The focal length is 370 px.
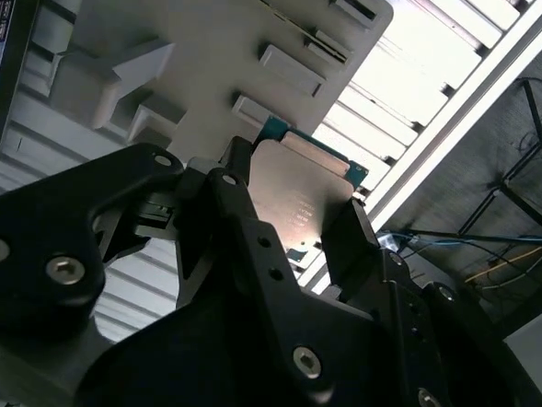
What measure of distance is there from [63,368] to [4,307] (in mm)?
13

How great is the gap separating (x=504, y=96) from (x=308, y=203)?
1257mm

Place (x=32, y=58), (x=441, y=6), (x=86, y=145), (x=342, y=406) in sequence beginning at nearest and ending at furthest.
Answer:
(x=342, y=406) → (x=441, y=6) → (x=32, y=58) → (x=86, y=145)

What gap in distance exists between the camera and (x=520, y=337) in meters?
1.192

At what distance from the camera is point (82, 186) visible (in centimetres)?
8.1

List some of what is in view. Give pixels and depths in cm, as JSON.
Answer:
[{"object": "cpu", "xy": [298, 199], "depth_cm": 14.2}, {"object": "grey parts fixture", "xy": [207, 38], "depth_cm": 29.6}]

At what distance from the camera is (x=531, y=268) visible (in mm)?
1442

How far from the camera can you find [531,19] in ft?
0.960

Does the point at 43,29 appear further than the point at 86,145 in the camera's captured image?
No

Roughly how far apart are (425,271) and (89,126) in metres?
1.453

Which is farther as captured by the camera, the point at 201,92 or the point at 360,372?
the point at 201,92

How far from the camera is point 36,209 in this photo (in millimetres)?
69

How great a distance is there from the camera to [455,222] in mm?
1345

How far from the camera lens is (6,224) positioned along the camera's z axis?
63 millimetres

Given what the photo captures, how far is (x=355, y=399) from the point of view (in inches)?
2.62

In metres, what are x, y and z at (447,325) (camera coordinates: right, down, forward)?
(0.049, 0.034, 0.100)

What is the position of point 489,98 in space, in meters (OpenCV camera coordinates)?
(0.194, -0.094, 0.321)

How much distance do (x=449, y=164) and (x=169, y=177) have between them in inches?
51.35
